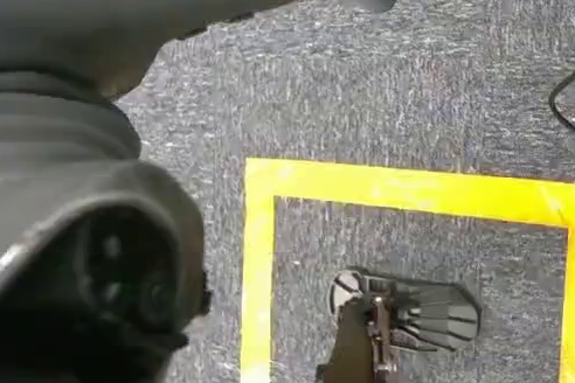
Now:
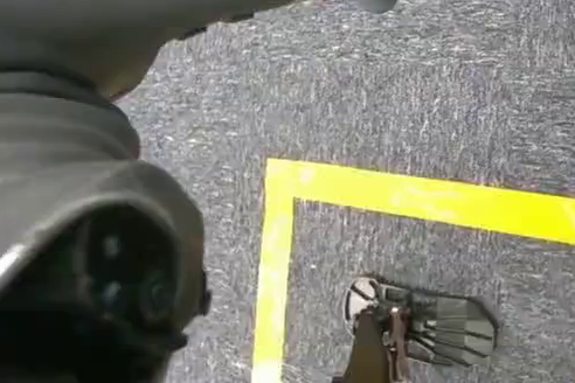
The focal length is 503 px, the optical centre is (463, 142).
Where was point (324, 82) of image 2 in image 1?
[299, 79]
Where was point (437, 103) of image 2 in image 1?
[411, 94]
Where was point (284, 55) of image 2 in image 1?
[258, 54]
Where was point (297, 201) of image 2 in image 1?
[278, 199]
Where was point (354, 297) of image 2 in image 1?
[338, 290]
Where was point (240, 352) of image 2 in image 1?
[227, 352]
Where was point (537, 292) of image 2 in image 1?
[517, 274]
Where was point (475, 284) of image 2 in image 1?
[456, 270]
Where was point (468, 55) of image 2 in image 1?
[439, 46]
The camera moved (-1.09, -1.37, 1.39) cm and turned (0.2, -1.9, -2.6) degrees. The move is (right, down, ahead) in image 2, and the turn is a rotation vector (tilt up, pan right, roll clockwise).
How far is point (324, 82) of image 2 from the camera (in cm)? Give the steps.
In image 1: (299, 79)
Lens distortion: small
With the camera's turn undone = (299, 79) rotated by (-0.2, 1.9, 2.6) degrees = (320, 74)
Parallax in y = 74 - 82 = -8 px, too small to triangulate
Depth by eye ≈ 77.3 cm
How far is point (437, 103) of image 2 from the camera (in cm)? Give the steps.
In image 1: (411, 94)
Lens distortion: small
With the camera's turn undone = (411, 94) rotated by (-0.2, 1.9, 2.6) degrees = (430, 94)
Parallax in y = 94 - 103 = -9 px, too small to triangulate
Depth by eye ≈ 70.9 cm
